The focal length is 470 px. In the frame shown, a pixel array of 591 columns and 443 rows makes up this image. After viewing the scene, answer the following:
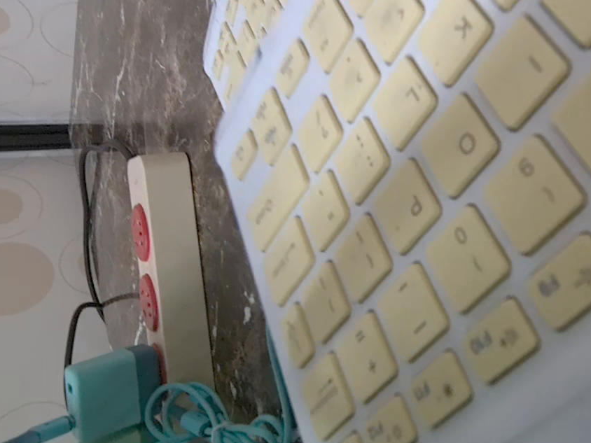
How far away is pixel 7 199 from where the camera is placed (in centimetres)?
86.3

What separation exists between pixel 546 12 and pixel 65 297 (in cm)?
84.5

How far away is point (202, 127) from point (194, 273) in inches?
3.69

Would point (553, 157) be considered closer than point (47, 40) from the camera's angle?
Yes

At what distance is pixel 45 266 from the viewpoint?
2.740ft

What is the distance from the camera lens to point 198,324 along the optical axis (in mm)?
353

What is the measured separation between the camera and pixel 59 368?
2.548ft

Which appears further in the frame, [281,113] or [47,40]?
[47,40]

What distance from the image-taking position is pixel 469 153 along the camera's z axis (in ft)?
0.316

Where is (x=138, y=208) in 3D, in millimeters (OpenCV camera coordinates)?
(-99, -10, 354)

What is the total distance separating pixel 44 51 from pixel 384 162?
2.506 feet

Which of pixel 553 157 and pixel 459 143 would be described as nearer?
pixel 553 157

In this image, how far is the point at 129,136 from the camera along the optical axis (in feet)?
1.648

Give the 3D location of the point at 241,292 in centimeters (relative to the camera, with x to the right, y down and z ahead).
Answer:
(-2.8, 3.8, 29.7)

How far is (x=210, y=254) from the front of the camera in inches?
13.21

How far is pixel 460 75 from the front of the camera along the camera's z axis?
98mm

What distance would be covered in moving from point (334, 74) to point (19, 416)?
2.396 feet

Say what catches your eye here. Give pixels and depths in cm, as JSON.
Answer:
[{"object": "teal charger", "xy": [109, 388], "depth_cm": 32.8}, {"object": "beige power strip", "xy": [172, 243], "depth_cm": 34.5}]
